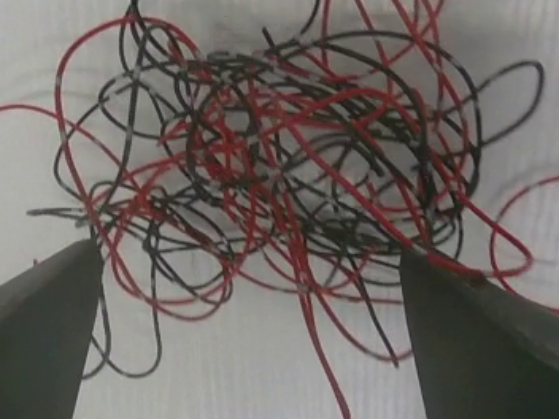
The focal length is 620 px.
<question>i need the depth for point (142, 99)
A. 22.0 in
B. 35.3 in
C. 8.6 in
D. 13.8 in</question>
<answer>C. 8.6 in</answer>
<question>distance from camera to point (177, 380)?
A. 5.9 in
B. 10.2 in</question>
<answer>B. 10.2 in</answer>
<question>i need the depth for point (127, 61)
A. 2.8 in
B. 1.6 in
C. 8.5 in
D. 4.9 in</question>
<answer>C. 8.5 in</answer>
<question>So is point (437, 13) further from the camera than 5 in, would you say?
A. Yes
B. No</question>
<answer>A. Yes</answer>
